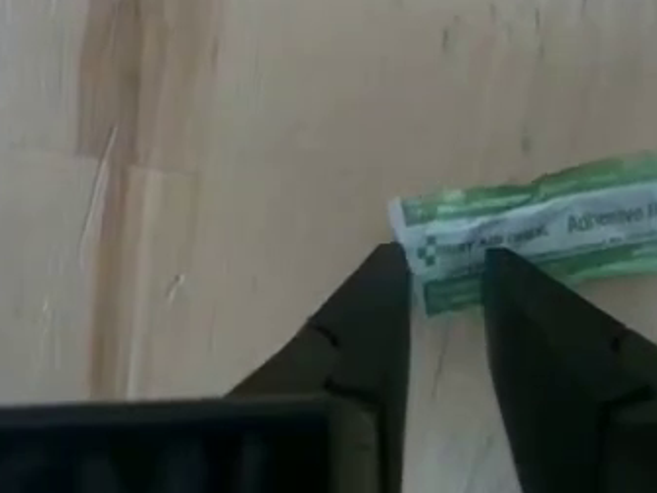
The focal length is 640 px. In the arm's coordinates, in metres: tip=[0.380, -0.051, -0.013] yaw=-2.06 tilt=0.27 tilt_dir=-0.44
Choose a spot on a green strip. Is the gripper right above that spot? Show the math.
Green strip: pixel (610, 173)
Spot straight below the gripper: (454, 273)
Offset right in the picture ≈ 0.019 m
Offset up in the picture ≈ 0.019 m
Picture right, in the arm's axes = (cos(yaw), sin(yaw)) = (cos(-2.06), sin(-2.06)) = (-0.470, -0.883)
Picture up, in the arm's axes = (-sin(yaw), cos(yaw)) = (0.883, -0.470)
Move = offset right * picture right + offset up * picture up = 0.019 * (-0.470, -0.883) + 0.019 * (0.883, -0.470) = (0.008, -0.026) m
Target = tip + move = (0.380, -0.051) + (0.008, -0.026) = (0.388, -0.077) m
Distance to move = sqrt(0.008^2 + (-0.026)^2) = 0.027 m
Lined up (within 0.02 m)? 0.027 >= 0.02, so no
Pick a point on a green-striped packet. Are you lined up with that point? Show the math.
Green-striped packet: pixel (632, 215)
Spot straight below the gripper: (454, 273)
Offset right in the picture ≈ 0.022 m
Offset up in the picture ≈ 0.013 m
Picture right, in the arm's axes = (cos(yaw), sin(yaw)) = (cos(-2.06), sin(-2.06)) = (-0.470, -0.883)
Picture up, in the arm's axes = (-sin(yaw), cos(yaw)) = (0.883, -0.470)
Move = offset right * picture right + offset up * picture up = 0.022 * (-0.470, -0.883) + 0.013 * (0.883, -0.470) = (0.001, -0.026) m
Target = tip + move = (0.380, -0.051) + (0.001, -0.026) = (0.381, -0.077) m
Distance to move = sqrt(0.001^2 + (-0.026)^2) = 0.026 m
Lined up (within 0.02 m)? 0.026 >= 0.02, so no
